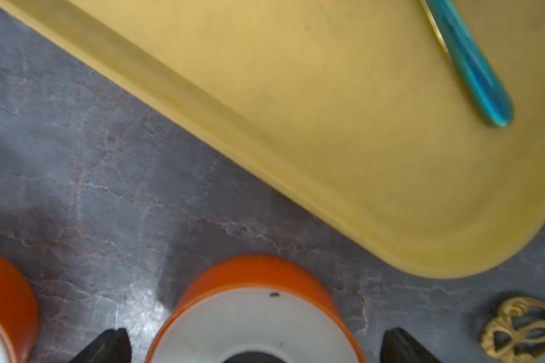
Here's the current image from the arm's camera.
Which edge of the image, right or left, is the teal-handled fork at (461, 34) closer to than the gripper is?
Right.
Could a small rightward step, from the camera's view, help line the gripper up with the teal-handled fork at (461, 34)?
Yes.
